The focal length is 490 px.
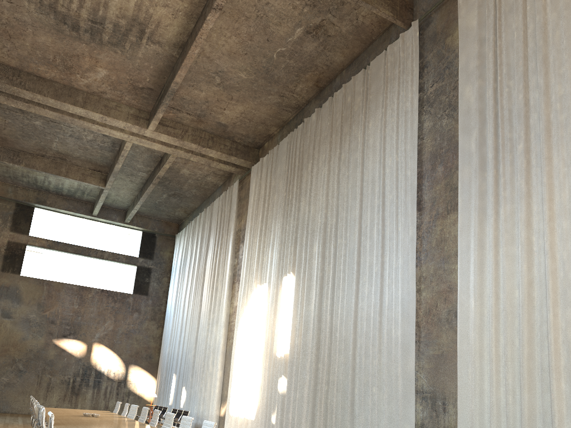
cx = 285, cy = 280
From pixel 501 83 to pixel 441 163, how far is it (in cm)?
153

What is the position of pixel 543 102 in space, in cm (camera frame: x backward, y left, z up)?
(-652, -343, 237)

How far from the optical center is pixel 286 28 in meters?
10.9

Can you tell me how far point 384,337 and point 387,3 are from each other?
6.49 meters

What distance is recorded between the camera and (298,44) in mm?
11334

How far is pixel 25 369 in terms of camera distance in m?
20.2

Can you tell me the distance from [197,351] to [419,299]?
11009 mm

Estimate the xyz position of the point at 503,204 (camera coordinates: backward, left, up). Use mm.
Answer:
(-6821, -3031, 1058)

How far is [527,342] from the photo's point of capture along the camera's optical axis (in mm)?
6092

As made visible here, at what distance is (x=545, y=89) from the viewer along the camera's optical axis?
6.55 metres

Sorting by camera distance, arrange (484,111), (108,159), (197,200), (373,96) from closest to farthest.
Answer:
(484,111), (373,96), (108,159), (197,200)

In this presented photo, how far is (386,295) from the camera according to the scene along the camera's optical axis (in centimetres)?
877

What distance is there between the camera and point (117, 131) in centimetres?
1477

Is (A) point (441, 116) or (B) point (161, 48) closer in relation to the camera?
(A) point (441, 116)

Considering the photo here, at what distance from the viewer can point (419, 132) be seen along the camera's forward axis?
9.05 m

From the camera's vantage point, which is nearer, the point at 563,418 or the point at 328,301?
the point at 563,418

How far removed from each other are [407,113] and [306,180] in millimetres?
3684

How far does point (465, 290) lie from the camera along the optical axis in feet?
23.5

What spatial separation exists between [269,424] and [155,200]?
42.5 ft

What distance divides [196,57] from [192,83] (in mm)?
1092

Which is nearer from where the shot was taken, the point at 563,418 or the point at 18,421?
the point at 563,418

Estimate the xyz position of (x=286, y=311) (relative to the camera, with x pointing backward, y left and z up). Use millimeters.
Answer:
(-12037, -34, -776)

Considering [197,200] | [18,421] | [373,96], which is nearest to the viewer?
[373,96]
